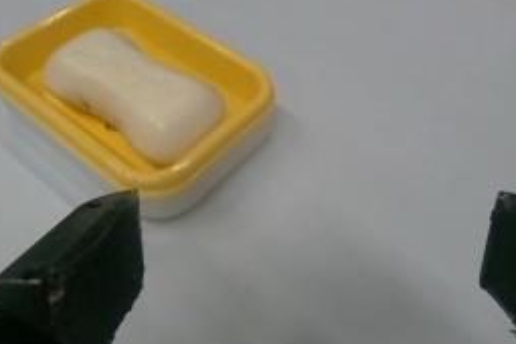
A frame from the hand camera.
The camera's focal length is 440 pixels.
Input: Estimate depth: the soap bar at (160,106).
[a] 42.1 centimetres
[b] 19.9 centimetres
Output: b
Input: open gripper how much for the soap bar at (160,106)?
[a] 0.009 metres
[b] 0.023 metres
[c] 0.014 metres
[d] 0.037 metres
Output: d
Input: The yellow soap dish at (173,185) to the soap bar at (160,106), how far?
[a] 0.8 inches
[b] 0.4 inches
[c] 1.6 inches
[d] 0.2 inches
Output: c
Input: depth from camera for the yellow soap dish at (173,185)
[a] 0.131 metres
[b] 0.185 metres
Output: b
